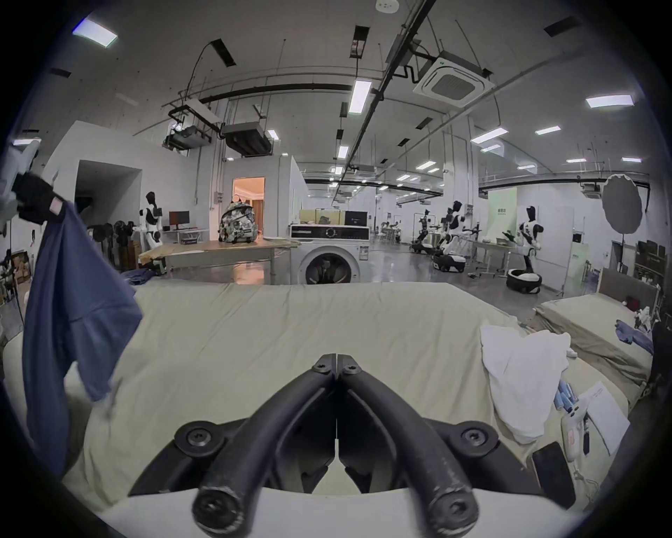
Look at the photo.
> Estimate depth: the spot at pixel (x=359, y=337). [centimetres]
50.9 cm
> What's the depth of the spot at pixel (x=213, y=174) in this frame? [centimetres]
497.9 cm
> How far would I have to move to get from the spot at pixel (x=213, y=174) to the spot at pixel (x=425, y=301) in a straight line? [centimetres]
667.6 cm
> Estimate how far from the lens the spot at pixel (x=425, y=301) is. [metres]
0.753 m
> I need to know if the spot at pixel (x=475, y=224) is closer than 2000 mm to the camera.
No
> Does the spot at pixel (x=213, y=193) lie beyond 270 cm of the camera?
Yes
